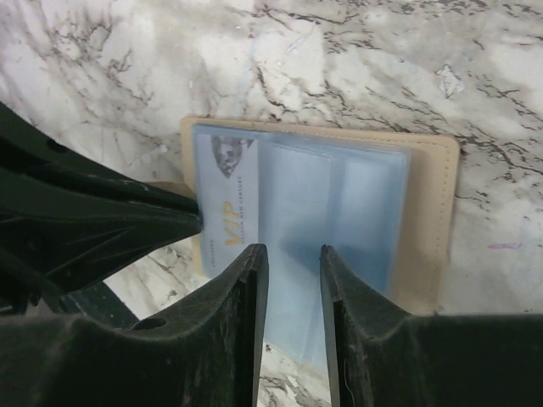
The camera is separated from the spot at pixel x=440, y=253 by 14.8 cm.
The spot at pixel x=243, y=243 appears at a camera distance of 20.8 cm.
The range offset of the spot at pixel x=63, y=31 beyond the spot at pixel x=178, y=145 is 5.1 cm.
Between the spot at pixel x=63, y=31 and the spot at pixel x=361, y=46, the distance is 24.7 cm.
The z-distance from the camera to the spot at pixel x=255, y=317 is 11.6 cm.
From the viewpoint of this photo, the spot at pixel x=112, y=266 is 21.5 cm away.
